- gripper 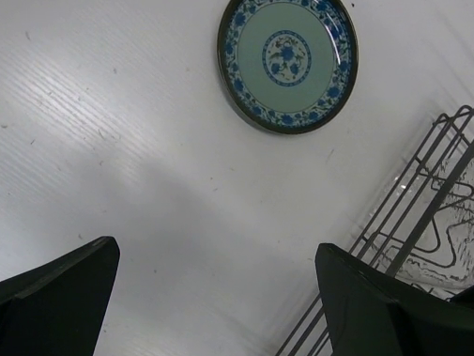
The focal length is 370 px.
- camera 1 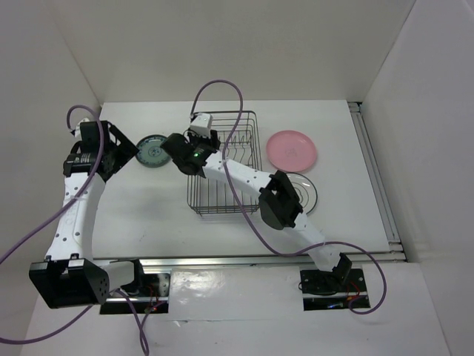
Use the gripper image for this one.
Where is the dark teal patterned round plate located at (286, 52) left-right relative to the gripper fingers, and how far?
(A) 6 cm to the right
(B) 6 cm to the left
A
